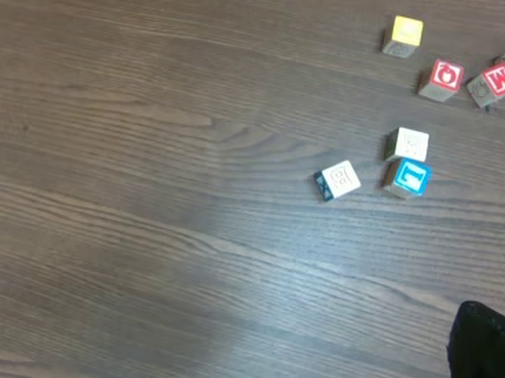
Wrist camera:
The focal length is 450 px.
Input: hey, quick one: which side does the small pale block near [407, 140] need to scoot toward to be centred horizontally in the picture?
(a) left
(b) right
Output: a
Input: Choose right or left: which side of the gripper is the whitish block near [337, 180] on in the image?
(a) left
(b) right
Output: b
